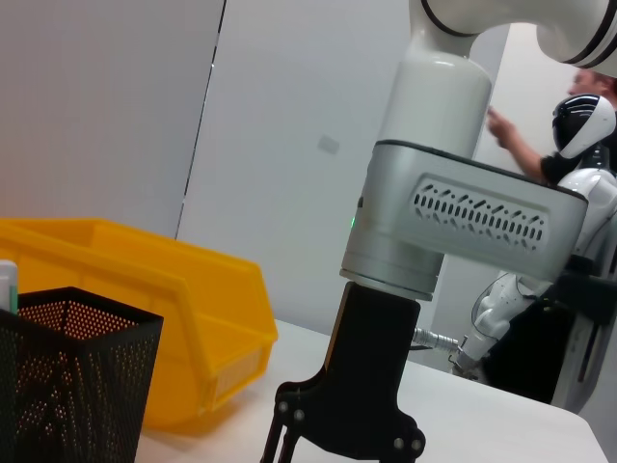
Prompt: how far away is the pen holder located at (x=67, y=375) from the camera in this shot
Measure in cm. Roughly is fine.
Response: 29 cm

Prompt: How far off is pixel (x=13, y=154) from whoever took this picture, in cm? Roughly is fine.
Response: 55 cm

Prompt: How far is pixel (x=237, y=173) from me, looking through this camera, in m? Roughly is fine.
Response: 0.88 m

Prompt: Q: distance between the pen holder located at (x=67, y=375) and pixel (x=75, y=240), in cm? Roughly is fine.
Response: 30 cm

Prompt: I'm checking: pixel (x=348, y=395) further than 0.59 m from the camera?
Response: nope

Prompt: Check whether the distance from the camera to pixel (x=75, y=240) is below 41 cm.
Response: nope

